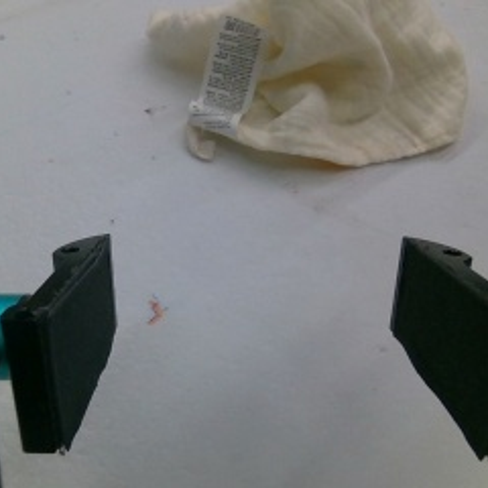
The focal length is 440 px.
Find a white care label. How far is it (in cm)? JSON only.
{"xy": [234, 64], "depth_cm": 23.2}
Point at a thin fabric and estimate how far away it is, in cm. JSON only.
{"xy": [358, 102], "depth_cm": 23.4}
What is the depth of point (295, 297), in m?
0.180
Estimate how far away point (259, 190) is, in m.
0.219
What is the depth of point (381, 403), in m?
0.152
